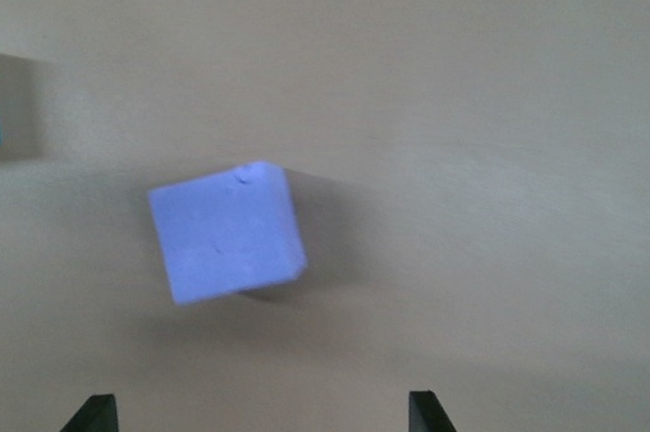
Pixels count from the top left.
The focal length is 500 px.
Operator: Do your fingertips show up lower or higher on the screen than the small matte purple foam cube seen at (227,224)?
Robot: lower
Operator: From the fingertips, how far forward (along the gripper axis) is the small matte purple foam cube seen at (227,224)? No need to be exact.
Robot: 9cm
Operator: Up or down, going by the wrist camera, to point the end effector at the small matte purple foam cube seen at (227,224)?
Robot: up
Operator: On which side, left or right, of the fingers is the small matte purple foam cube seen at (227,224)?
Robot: left
